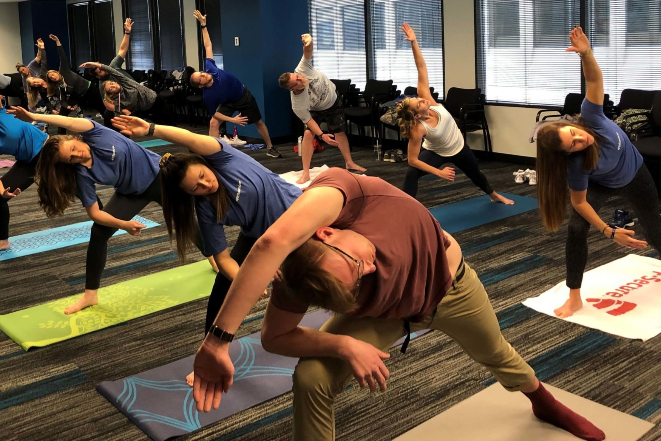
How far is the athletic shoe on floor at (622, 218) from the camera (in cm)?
478.9
